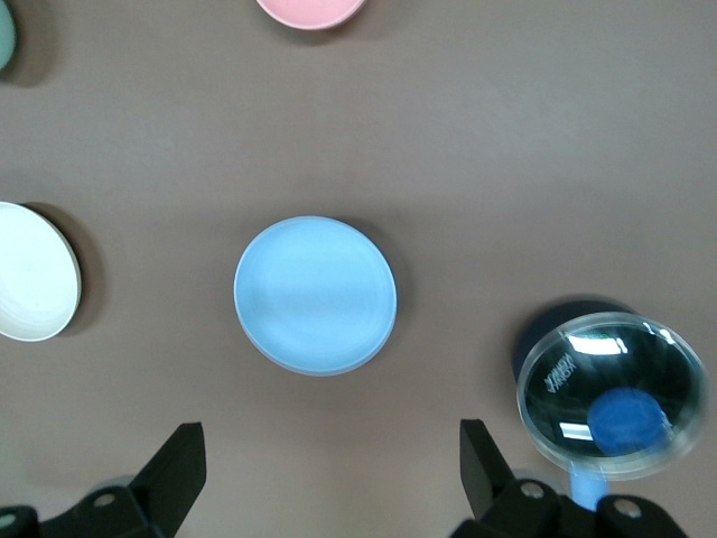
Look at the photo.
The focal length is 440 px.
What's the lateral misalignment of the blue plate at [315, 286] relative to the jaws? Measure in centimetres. Something like 4.3 centimetres left.
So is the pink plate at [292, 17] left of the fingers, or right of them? That's left.
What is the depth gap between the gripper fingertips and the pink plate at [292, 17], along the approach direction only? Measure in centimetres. Roughly 32.8 centimetres.
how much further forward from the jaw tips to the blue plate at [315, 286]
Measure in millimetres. Roughly 378 millimetres ahead of the tips.
